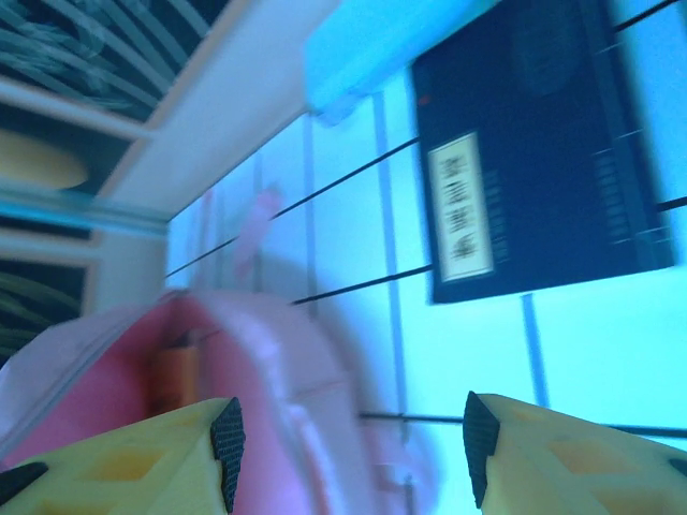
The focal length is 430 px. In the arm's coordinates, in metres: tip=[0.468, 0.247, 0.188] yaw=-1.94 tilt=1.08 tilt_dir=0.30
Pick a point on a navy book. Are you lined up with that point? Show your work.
Navy book: at (558, 129)
Where the gripper would land, going straight down: (625, 400)
Gap right in the picture ≈ -0.001 m
Gap up in the picture ≈ 0.140 m
Picture right, in the arm's axes = (cos(yaw), sin(yaw)) = (cos(-1.94), sin(-1.94)) = (-0.361, -0.933)
Picture up, in the arm's axes = (-sin(yaw), cos(yaw)) = (0.933, -0.361)
Move = gap right × picture right + gap up × picture up = -0.001 × (-0.361, -0.933) + 0.140 × (0.933, -0.361) = (0.131, -0.050) m
Target = tip + move = (0.468, 0.247) + (0.131, -0.050) = (0.599, 0.197) m
Length of the move = √(0.131² + (-0.050)²) = 0.140 m
Lined up (within 0.02 m)? 0.140 ≥ 0.02, so no
